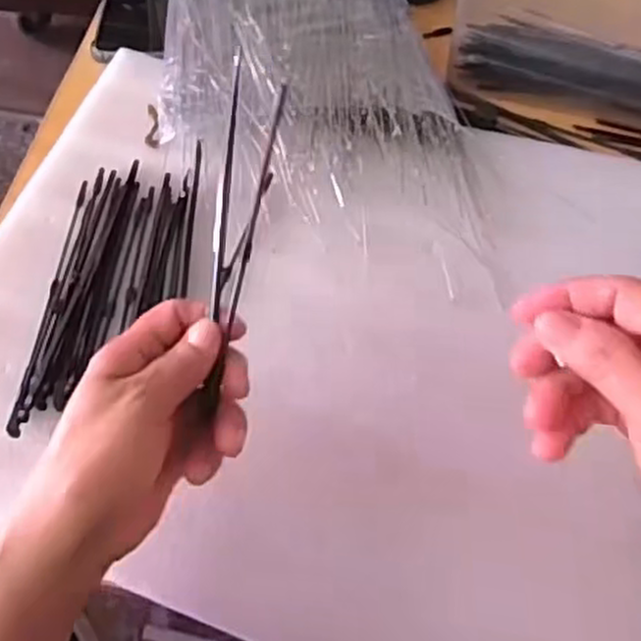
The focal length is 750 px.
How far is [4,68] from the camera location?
5.013 ft

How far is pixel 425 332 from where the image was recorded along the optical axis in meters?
0.488

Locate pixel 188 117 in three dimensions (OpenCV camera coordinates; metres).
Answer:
(-0.096, -0.149, 0.528)

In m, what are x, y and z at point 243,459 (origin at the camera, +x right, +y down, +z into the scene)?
(-0.045, 0.072, 0.434)

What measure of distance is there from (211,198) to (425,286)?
0.154m

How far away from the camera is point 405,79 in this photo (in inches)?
21.71

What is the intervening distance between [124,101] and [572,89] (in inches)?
13.75

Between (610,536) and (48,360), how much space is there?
0.315 m

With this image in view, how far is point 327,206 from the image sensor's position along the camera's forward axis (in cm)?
51.8

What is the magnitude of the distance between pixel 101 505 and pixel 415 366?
21.4 centimetres

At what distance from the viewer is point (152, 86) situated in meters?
0.567

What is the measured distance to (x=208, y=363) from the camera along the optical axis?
1.217 feet

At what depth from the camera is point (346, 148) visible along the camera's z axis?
1.706 feet

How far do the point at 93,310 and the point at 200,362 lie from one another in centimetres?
13.3

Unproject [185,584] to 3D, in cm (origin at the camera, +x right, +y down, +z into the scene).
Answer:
(-7.1, 12.6, 40.2)

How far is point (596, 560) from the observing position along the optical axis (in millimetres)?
452

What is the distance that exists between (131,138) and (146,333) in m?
0.225

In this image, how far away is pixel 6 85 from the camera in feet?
4.975
